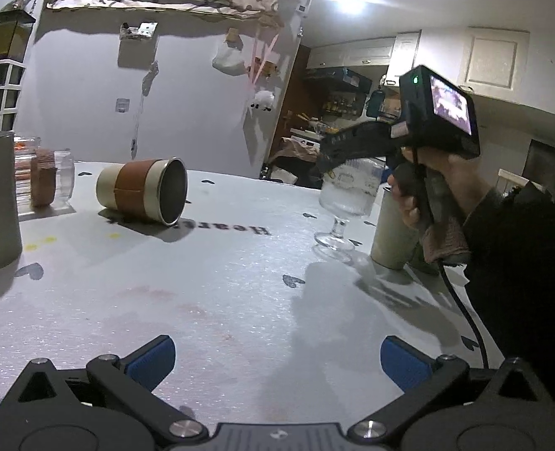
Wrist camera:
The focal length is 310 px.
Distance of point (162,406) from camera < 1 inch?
No
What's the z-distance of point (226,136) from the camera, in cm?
128.0 centimeters
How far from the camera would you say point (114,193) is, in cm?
33.2 centimeters
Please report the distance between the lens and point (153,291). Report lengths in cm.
23.0 centimeters
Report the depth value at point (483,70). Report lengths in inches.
52.9 inches
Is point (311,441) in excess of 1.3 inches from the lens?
Yes
